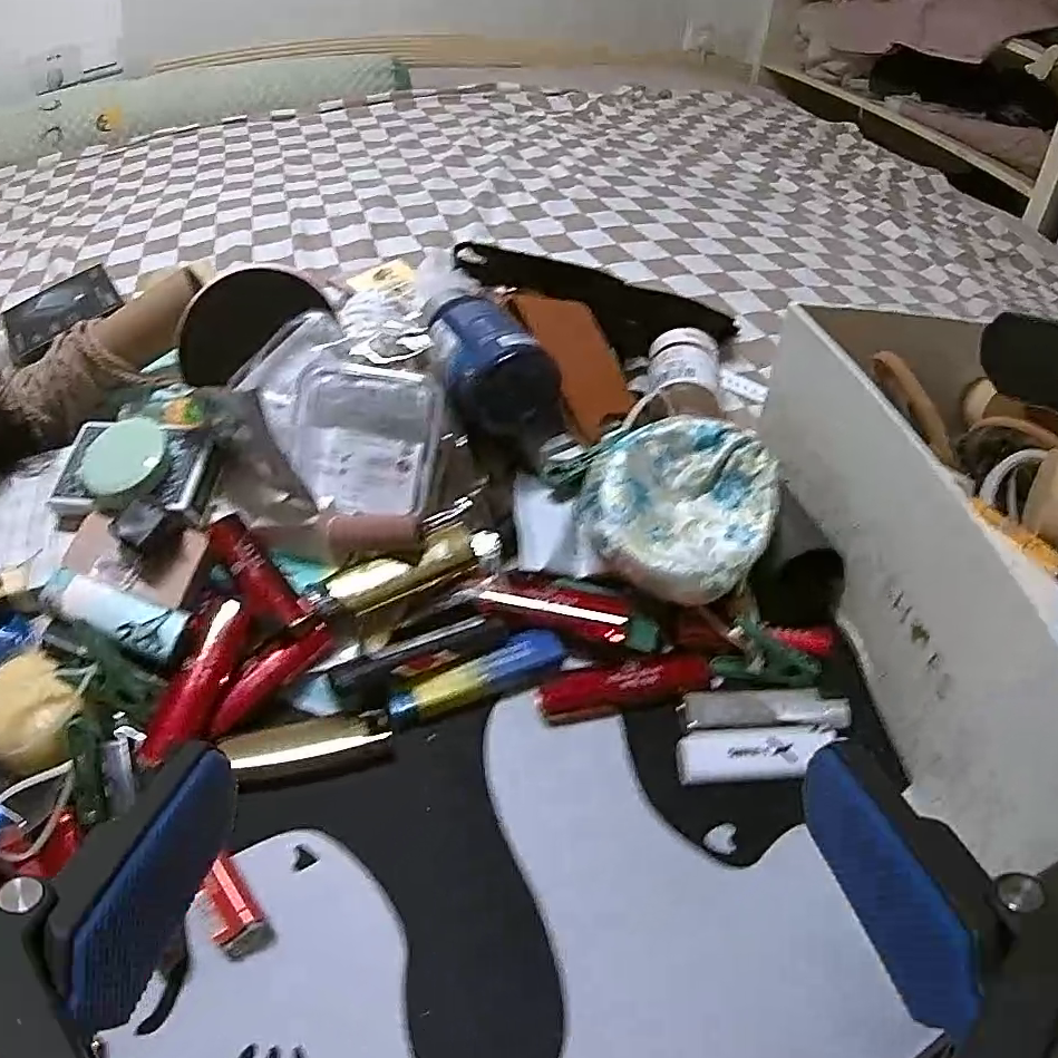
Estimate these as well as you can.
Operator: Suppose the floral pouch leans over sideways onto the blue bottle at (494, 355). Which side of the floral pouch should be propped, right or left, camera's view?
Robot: Left
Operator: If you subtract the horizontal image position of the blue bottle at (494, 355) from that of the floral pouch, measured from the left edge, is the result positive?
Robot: Yes
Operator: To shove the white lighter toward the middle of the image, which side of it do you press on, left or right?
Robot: Right
